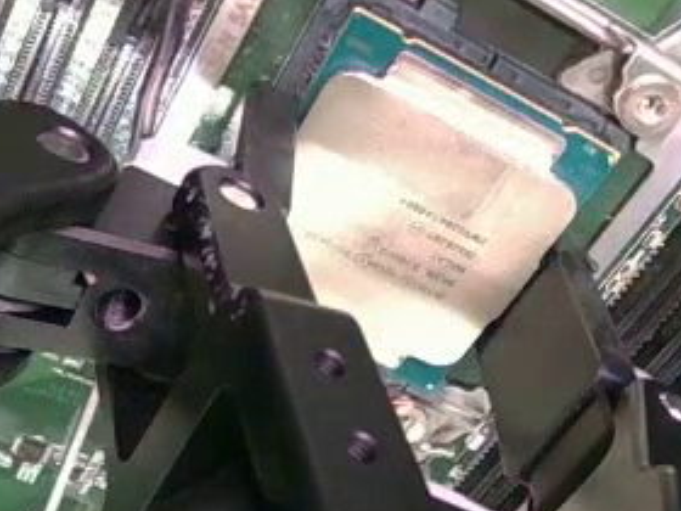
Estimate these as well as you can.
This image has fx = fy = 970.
the surface at 429,407 further from lens than the surface at 404,59 Answer: Yes
What's the z-distance of the surface at 312,242 from the camera, in centimetres? Leave out the unit. Answer: 15
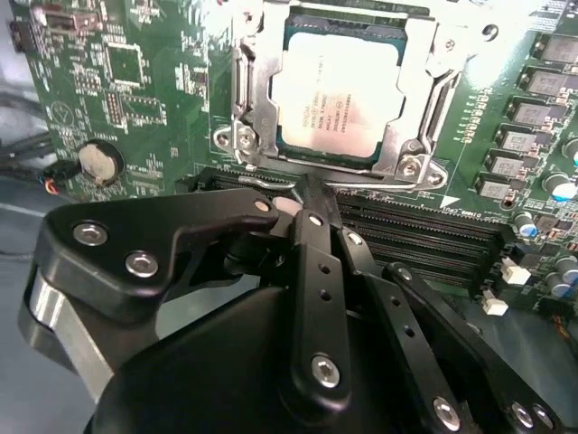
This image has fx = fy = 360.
the surface at 98,142 further from lens than the surface at 322,276 Answer: Yes
What's the z-distance of the surface at 142,98 from the camera, in centimetres? Leave out the unit. Answer: 16
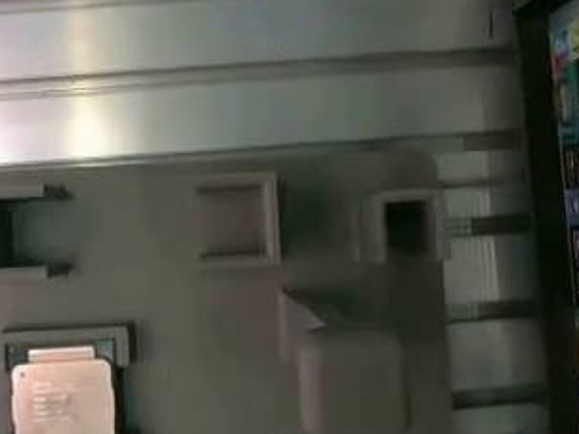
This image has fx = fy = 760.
What's the z-distance of the surface at 446,16 from the camera, in centimetres? Leave out the unit. Answer: 36
